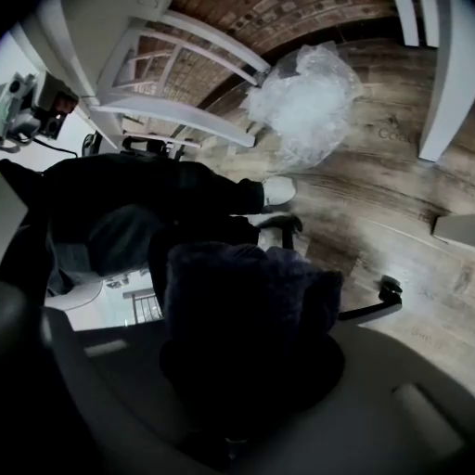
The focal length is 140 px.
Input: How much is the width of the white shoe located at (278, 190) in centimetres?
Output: around 13.3 centimetres
